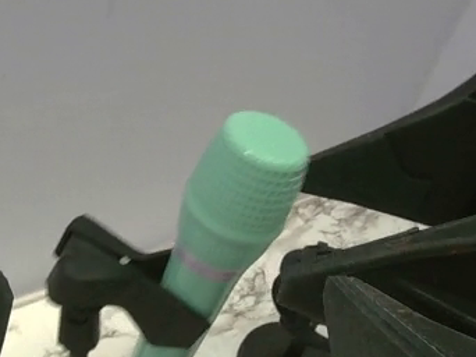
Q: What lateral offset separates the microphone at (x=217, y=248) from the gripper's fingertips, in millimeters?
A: right: 17 millimeters
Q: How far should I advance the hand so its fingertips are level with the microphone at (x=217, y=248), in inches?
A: 2.2 inches
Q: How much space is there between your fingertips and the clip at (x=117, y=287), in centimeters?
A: 11.1 centimeters
